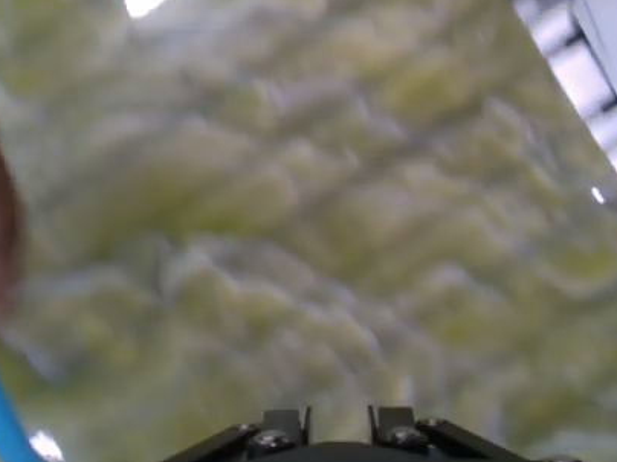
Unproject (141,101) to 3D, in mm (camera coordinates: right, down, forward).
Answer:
(-92, -71, 387)

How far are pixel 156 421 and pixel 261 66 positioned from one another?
0.20 metres

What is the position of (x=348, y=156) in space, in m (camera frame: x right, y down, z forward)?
(0.022, -0.041, 0.376)

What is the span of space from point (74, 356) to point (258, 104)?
0.561ft

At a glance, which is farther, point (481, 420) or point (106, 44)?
point (106, 44)

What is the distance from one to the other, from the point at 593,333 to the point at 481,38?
0.17m

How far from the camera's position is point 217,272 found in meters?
0.38

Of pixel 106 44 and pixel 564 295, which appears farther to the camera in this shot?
pixel 106 44

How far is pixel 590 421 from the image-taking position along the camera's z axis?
36.0 cm

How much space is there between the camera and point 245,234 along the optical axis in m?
0.38

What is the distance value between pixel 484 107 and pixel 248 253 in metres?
0.15

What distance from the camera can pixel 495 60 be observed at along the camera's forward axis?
0.37 meters

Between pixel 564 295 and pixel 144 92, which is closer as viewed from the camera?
pixel 564 295

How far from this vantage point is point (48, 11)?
1.288ft

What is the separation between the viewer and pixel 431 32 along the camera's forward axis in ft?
1.22

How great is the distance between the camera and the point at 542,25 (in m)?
0.37

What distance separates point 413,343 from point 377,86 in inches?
5.58

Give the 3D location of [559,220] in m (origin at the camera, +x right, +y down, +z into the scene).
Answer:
(0.135, -0.006, 0.364)

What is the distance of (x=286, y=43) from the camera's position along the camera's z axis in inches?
14.97

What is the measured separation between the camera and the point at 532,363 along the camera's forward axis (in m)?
0.36

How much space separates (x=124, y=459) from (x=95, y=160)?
0.16m
